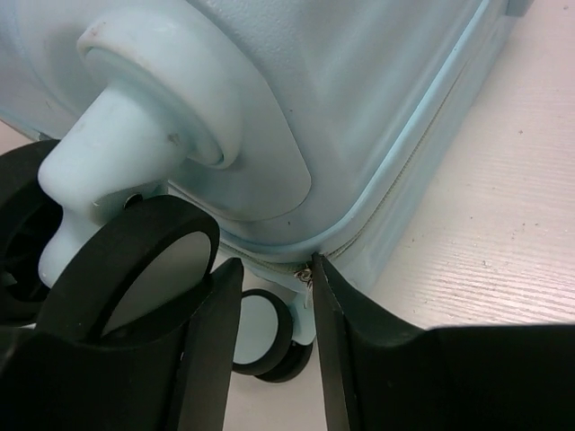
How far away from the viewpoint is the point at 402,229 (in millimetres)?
266

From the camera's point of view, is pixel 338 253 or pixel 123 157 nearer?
pixel 123 157

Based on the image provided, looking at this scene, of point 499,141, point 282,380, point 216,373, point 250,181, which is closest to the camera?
point 216,373

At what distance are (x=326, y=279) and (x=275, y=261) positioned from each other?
0.154ft

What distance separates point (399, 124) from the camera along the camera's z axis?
15.4 centimetres

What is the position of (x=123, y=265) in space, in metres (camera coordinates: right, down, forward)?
(-0.036, 0.010, 0.078)

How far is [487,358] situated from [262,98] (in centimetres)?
7.8

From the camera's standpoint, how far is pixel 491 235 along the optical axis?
0.252 m

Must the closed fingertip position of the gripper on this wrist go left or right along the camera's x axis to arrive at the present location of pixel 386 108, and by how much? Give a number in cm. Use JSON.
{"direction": "right", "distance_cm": 4.4}

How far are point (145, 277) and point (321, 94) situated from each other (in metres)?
0.067

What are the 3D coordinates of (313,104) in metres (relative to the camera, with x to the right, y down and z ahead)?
(0.007, -0.032, 0.099)

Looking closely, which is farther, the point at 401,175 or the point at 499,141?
the point at 499,141

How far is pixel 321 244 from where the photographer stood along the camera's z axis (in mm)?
143

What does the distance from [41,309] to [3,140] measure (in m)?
0.645

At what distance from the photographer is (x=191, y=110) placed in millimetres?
82

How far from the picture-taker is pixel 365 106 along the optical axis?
125 mm

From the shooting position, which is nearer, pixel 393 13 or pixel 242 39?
pixel 242 39

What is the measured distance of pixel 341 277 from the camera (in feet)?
0.377

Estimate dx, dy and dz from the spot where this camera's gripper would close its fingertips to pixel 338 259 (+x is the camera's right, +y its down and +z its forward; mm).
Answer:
(27, -1, 13)

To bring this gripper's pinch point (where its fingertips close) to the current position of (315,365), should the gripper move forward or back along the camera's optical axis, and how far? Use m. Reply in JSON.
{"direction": "forward", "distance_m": 0.101}

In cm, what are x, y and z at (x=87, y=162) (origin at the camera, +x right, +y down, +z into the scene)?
(-4.7, -1.3, 8.1)

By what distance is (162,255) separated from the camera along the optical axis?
0.284ft

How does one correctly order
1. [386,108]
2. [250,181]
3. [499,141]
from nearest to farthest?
[250,181], [386,108], [499,141]

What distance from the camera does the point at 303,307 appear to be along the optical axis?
0.814 feet

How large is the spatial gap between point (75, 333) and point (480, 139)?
12.19 inches

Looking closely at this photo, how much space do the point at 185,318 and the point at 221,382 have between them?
1.10 inches

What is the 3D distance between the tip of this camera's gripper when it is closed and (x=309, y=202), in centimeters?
3.5
